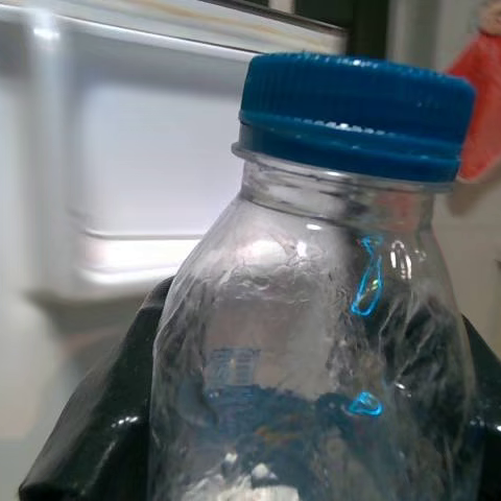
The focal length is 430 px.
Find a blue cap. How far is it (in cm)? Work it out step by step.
Pixel: (358, 115)
Endpoints: (346, 171), (365, 58)
Apparent size = sqrt((365 - 346)^2 + (171 - 58)^2) = 115 px
True size ≈ 1.5 cm
Depth = focal length * true size / apparent size = 430 * 1.5 / 115 = 5.6 cm
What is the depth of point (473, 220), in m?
0.88
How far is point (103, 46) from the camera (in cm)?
23.5
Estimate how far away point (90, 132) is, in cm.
24.7
